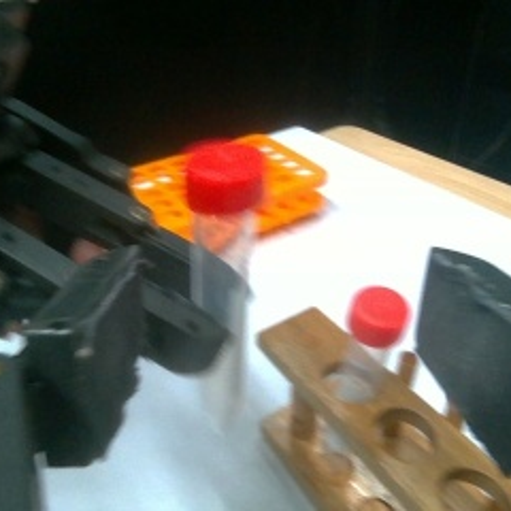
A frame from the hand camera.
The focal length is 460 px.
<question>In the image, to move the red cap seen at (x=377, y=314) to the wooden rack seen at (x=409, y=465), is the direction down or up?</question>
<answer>Down.</answer>
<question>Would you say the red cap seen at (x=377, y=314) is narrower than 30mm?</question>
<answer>Yes.</answer>
